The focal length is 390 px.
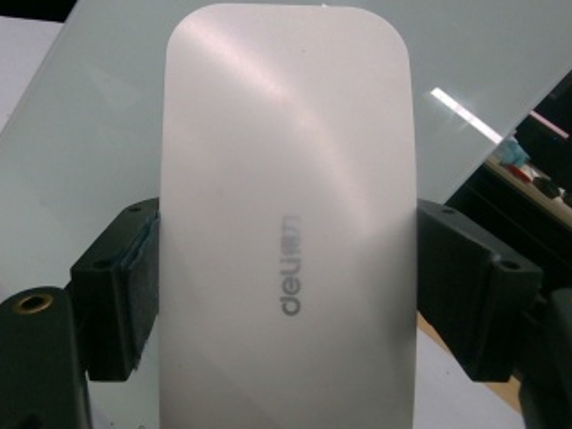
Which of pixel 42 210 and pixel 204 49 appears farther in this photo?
pixel 42 210

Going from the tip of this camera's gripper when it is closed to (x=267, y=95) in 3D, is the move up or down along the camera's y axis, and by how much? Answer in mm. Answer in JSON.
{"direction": "up", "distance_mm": 35}

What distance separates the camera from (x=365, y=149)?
3.71 inches

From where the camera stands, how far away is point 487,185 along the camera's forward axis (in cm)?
139.6

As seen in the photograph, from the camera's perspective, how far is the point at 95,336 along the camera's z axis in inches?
2.64

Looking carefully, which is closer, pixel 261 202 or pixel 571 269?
pixel 261 202

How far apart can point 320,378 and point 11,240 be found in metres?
0.21

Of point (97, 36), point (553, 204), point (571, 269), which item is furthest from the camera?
point (571, 269)

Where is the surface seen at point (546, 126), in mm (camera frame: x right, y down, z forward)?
(847, -290, 1336)

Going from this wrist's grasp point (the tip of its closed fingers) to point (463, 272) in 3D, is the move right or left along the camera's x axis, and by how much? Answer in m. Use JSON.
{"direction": "right", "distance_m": 0.036}

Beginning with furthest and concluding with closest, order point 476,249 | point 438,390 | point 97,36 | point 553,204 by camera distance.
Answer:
1. point 553,204
2. point 438,390
3. point 97,36
4. point 476,249

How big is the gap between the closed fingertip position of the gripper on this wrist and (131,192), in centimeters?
11.5

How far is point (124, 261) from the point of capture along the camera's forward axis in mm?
68

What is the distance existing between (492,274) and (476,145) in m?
0.10

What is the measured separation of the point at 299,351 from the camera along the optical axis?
8.9 cm

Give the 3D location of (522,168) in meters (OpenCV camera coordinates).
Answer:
(0.673, -0.130, 1.162)

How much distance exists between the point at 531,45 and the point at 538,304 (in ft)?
0.41

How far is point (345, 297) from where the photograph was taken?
0.297 ft

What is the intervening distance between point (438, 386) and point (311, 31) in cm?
36.7

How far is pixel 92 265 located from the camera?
6.6cm

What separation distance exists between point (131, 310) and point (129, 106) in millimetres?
153

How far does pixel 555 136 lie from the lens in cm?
133.5

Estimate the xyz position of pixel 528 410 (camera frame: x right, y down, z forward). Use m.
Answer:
(0.042, 0.034, 0.070)

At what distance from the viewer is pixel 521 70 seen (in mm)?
155

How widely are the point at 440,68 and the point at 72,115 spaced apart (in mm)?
184

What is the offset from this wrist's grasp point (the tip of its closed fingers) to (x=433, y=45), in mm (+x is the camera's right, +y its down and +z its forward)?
(59, -74, 47)
